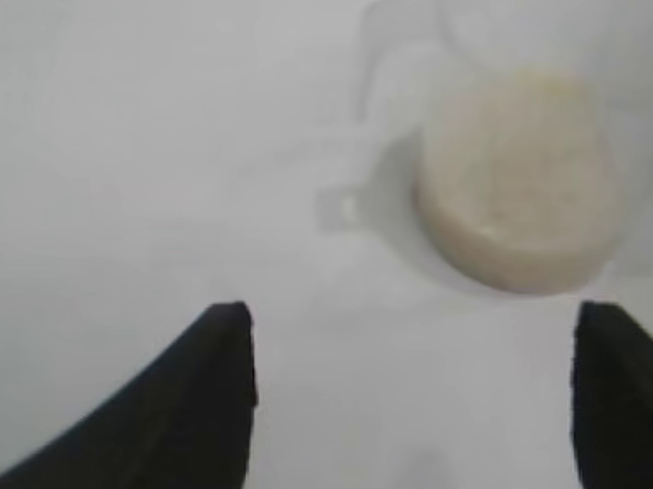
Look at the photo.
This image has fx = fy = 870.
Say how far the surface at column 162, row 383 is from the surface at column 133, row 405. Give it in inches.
The distance is about 0.2 inches.
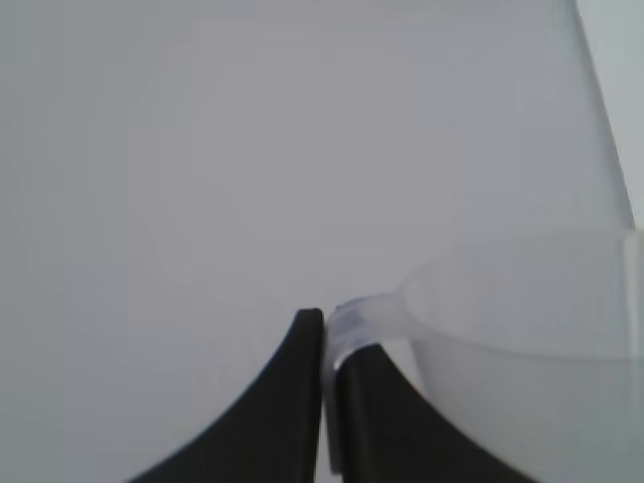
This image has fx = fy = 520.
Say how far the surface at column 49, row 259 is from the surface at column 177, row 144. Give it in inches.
The distance is about 4.0 inches.
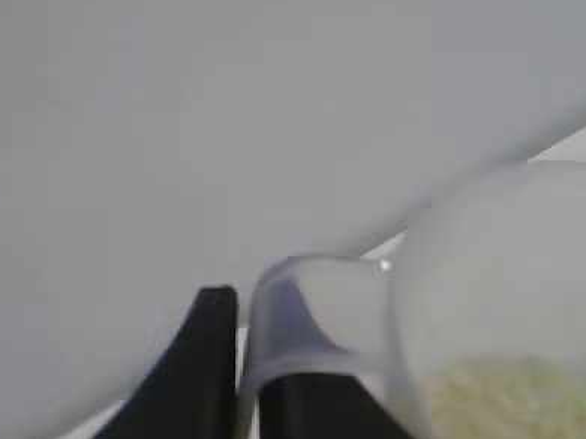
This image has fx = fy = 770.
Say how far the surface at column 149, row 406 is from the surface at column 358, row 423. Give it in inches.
The distance is about 0.9 inches.
